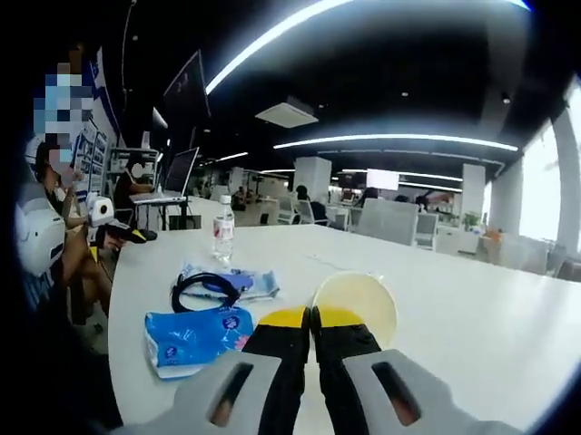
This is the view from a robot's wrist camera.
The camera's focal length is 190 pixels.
Estimate the true distance between the surface at (212,130) and the surface at (399,220). Give it in meters.
Answer:
5.35 metres
what depth is the surface at (206,207) at
Give it in meters.
Answer:
2.09 metres
How much farther away does the surface at (451,103) sit than the surface at (433,342)? Give it in meters.
Answer:
1.90 metres
